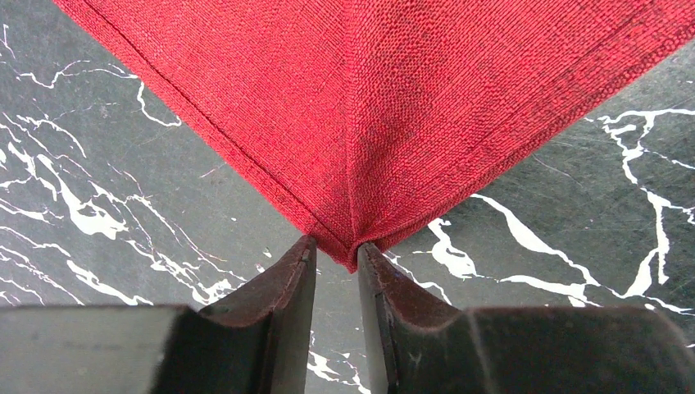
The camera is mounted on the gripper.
the napkin at column 385, row 107 rearward offset from the spot at column 270, row 369: 4.9 centimetres
the spot at column 61, row 190 observed depth: 19.3 centimetres
measured distance the napkin at column 385, row 107 to the spot at column 61, row 190: 18.8 centimetres
Distance (the spot at column 430, row 125, the spot at column 270, row 369): 8.5 centimetres
the spot at column 344, row 276 distance from lens: 16.4 centimetres
depth to the spot at column 212, row 222: 17.2 centimetres
viewer distance to the spot at column 292, row 238: 16.2 centimetres
the spot at column 38, row 112 camera range: 17.2 centimetres
